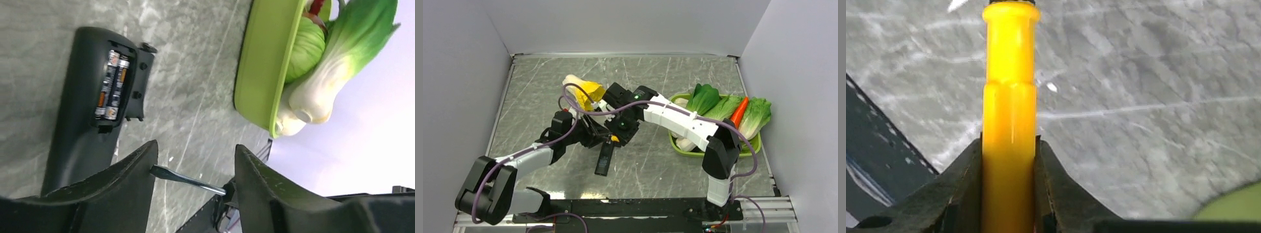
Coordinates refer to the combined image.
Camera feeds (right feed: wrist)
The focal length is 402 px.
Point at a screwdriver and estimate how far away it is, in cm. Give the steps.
Pixel: (1009, 122)
Endpoints: (984, 105), (1036, 106)
Span in the image = sqrt((1036 - 984)^2 + (106 - 105)^2) = 52 px
True span ≈ 1.6 cm
Distance from the camera = focal length * true span / span in the image = 402 * 1.6 / 52 = 12.4 cm
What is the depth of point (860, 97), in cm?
31.9
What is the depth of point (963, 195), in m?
0.094
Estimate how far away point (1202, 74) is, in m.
0.267
